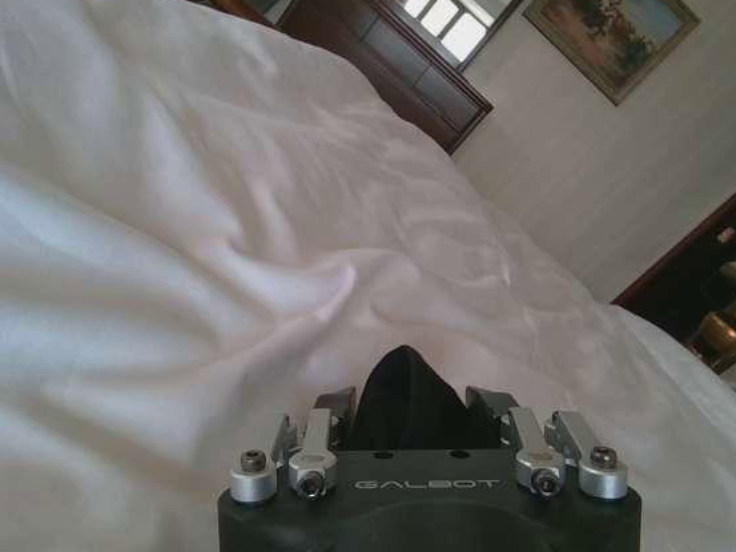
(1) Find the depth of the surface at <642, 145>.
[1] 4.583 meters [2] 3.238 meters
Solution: [2] 3.238 meters
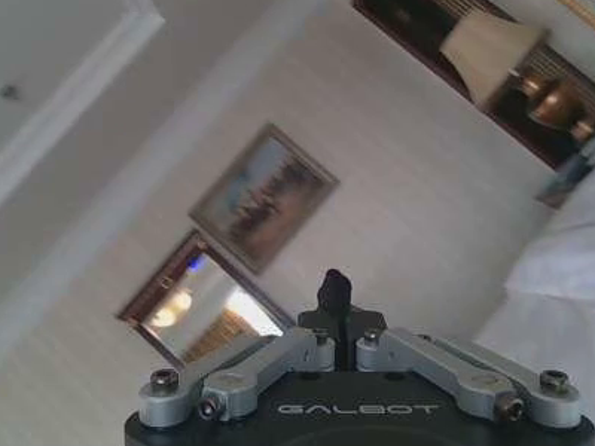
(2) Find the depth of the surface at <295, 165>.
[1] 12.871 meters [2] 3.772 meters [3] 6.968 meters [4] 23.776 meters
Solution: [2] 3.772 meters
